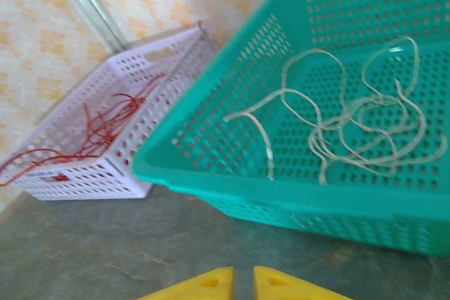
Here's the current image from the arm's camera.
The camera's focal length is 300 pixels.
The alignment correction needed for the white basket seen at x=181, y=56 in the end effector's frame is nine centimetres to the left and three centimetres up.
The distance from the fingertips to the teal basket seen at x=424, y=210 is eight centimetres.
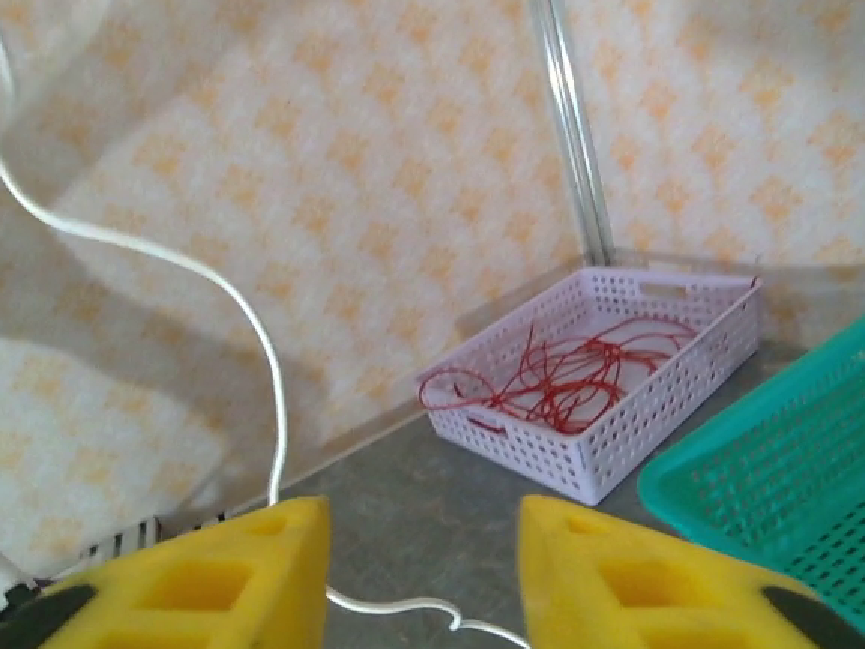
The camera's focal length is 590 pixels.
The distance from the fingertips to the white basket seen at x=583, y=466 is forty-four centimetres.
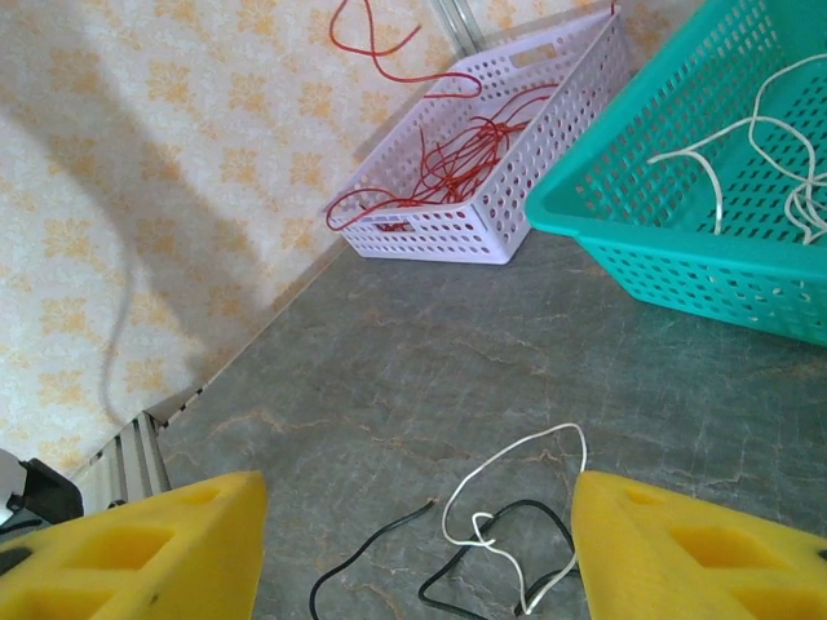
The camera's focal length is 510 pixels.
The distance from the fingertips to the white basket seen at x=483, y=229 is thirty-seven centimetres.
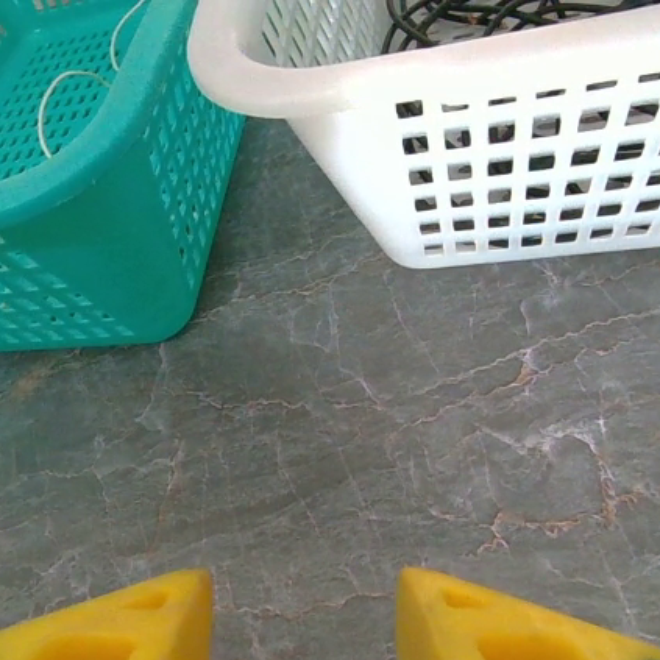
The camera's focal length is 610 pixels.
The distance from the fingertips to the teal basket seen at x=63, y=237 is twelve centimetres.
